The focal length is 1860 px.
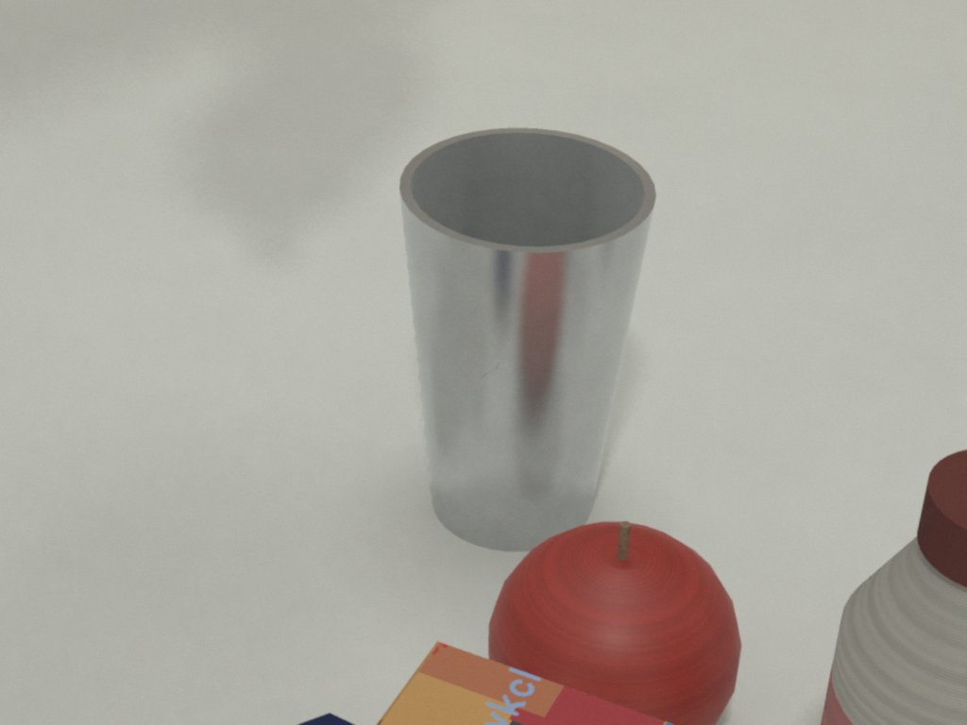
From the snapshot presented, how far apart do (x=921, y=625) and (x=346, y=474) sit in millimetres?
240

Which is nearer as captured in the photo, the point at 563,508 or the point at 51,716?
the point at 51,716

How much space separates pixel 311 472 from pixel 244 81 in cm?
27.3

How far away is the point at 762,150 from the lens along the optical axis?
0.750 m

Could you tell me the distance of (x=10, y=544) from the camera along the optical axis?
0.534 meters

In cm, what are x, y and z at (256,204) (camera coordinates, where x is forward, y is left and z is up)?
(70.1, 8.6, 6.0)

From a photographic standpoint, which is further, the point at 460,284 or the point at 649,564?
the point at 460,284

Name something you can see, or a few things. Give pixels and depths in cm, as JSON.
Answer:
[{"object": "cup", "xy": [520, 321], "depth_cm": 48.4}]

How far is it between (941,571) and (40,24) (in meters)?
0.582

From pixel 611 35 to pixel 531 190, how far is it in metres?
0.324

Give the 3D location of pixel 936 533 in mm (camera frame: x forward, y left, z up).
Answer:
(357, -87, -33)

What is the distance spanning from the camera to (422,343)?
1.674ft

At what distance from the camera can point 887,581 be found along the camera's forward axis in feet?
1.230

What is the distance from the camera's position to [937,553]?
0.358 m

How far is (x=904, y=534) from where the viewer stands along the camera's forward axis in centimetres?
55.0

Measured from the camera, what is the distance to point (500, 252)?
470 mm

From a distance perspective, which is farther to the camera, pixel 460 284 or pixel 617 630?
pixel 460 284

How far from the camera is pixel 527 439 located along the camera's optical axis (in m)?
0.510
